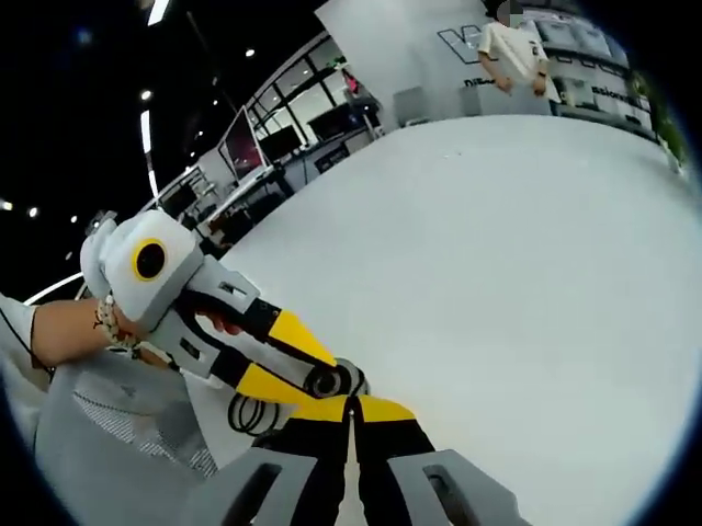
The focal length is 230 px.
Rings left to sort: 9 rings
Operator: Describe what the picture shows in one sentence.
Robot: A wide-angle view shows a hand-held gripper reaching toward dark rings on a white table in an office-like room, with another gripper's jaws at the bottom and a person standing across the table.
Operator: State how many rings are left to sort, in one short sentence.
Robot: There are 9 rings left to sort.
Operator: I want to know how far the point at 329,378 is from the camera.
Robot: 13.7 centimeters
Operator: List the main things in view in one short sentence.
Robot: In view are two grippers, some dark rings, a white table, computer monitors and a person standing in the background.
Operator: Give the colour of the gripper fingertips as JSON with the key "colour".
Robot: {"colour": "yellow"}
